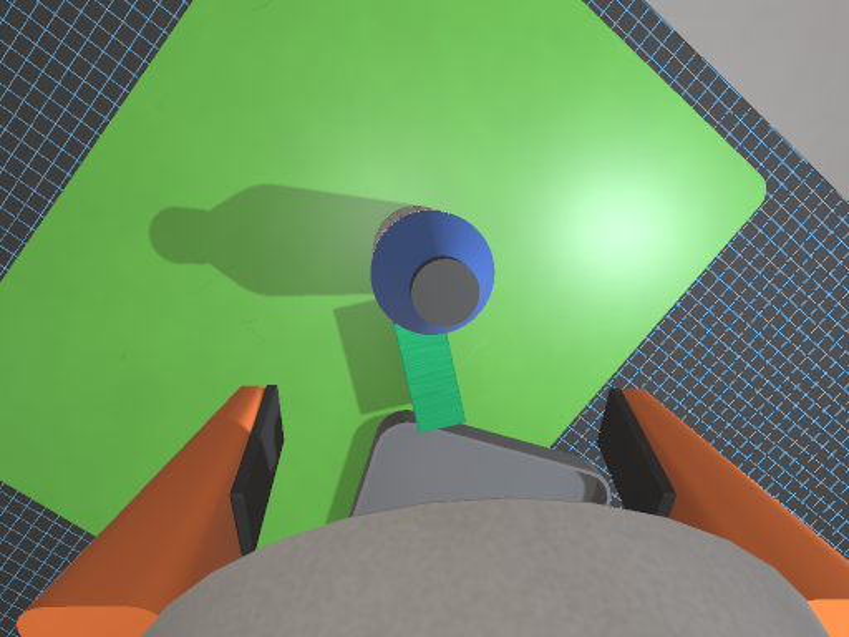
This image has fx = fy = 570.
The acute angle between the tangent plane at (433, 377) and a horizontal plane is 0°.
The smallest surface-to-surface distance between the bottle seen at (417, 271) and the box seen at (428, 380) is 0.5 centimeters.
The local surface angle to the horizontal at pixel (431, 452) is 0°.
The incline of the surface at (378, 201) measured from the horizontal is 0°.
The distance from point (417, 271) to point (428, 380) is 15.8 centimeters.
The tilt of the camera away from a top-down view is 13°.
